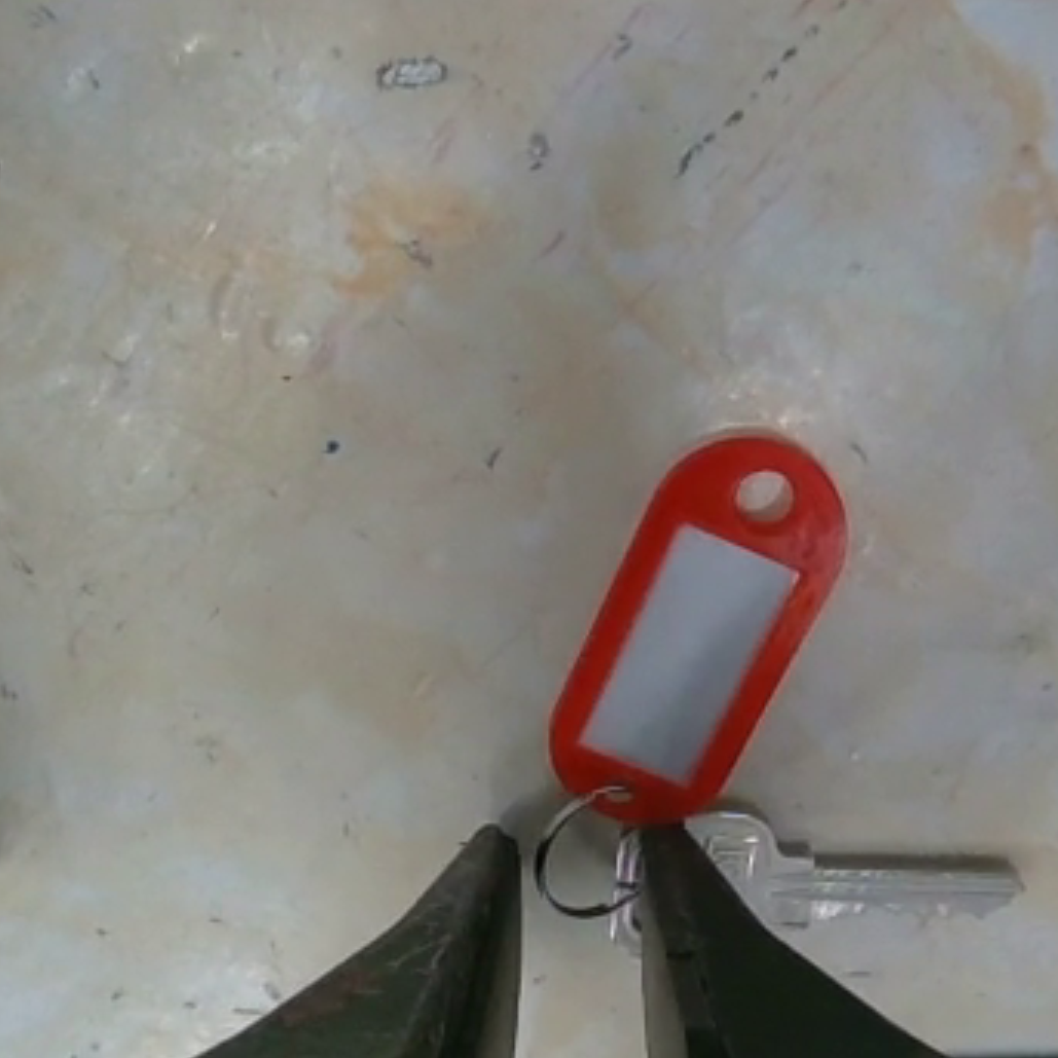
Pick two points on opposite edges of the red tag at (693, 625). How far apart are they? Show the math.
Actual span ≈ 2.3 cm
Edge pixels: (613, 582), (781, 673)
Apparent span = √((781 - 613)² + (673 - 582)²) = 191 px
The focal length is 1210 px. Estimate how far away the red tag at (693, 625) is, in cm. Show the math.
Distance = focal length · actual span / apparent span = 1210 · 2.3 / 191 = 14.6 cm
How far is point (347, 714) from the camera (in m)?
0.14
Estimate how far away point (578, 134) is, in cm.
11.3
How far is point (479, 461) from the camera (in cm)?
12.7
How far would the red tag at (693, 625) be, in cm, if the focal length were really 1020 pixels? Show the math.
Distance = focal length · actual span / apparent span = 1020 · 2.3 / 191 = 12.3 cm
